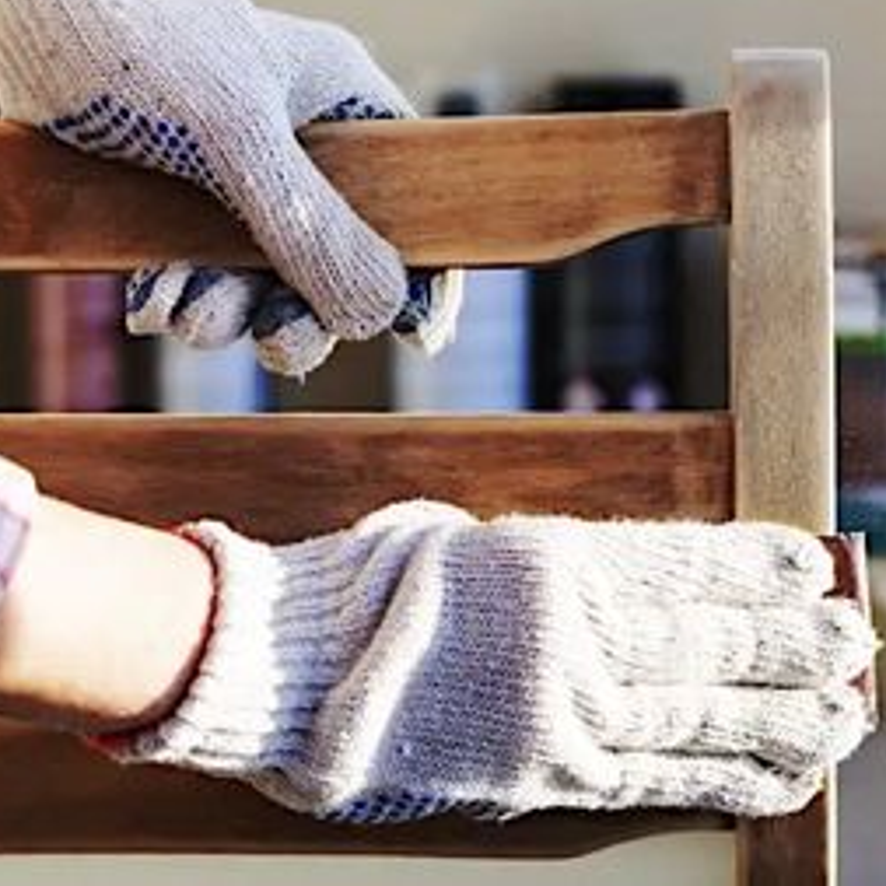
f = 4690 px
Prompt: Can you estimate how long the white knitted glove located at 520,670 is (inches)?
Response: 8.1 in

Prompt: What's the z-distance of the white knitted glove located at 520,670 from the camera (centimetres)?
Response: 125.6 cm

